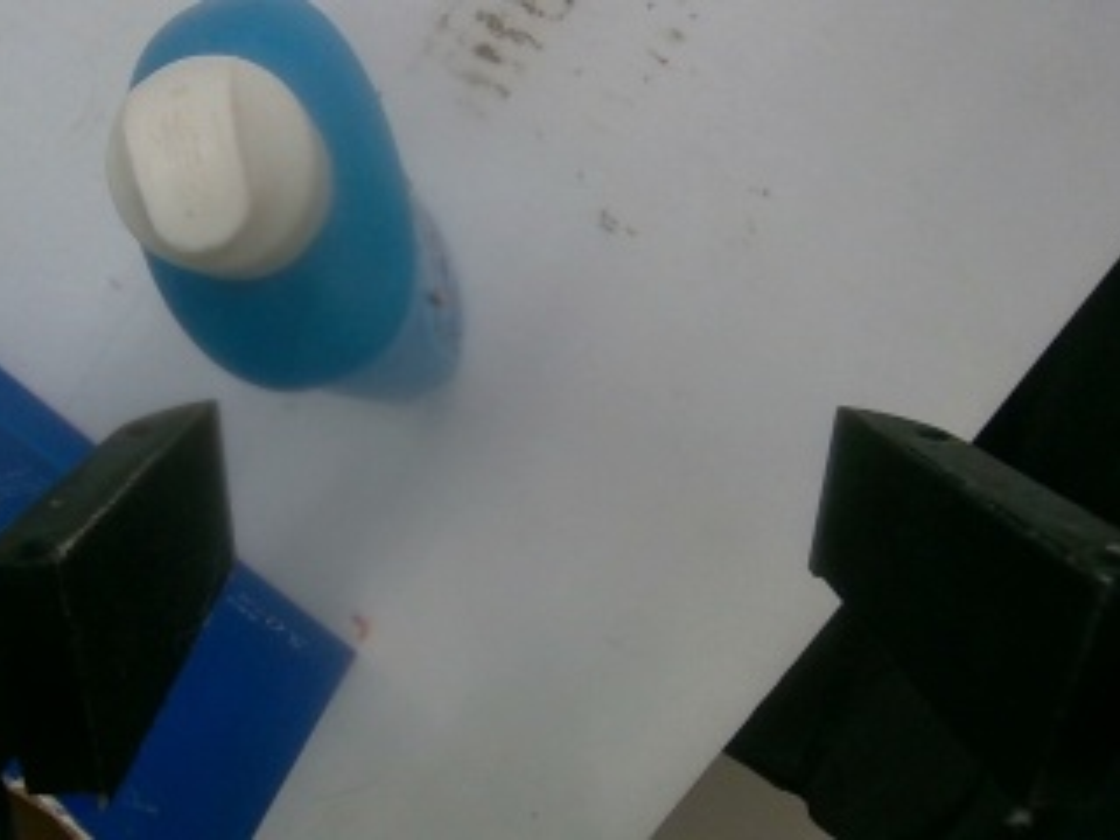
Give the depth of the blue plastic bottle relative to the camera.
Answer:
13.7 centimetres.
